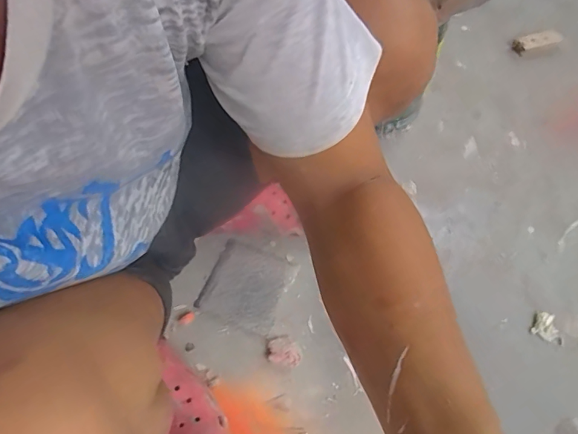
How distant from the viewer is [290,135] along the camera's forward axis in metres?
0.271

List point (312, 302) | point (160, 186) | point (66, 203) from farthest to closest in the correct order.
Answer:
point (312, 302), point (160, 186), point (66, 203)

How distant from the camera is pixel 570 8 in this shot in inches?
35.38

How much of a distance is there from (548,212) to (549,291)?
0.415 ft

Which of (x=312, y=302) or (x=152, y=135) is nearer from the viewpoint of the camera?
(x=152, y=135)

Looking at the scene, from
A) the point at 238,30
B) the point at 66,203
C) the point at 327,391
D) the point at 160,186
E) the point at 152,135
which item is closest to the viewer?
the point at 238,30

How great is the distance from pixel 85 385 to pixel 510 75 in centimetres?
83.9

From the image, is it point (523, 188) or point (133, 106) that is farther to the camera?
point (523, 188)

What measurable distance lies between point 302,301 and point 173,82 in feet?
1.474

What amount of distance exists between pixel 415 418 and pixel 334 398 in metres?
0.389

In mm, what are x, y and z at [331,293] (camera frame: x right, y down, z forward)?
(29, 53, 300)

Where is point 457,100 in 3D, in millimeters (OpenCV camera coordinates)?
(295, -203, 771)

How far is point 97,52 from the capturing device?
0.672 feet

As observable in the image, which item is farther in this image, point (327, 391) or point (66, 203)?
point (327, 391)

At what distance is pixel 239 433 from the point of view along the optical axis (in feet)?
1.843

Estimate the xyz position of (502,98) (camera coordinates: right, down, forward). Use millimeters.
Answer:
(379, -208, 778)

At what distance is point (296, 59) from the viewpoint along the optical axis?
247 mm

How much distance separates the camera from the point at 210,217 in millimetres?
462

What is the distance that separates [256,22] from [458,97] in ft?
2.097

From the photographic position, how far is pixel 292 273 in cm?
64.8

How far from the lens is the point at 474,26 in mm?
840

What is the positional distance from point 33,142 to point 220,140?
0.192m

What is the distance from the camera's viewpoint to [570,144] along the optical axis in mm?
708
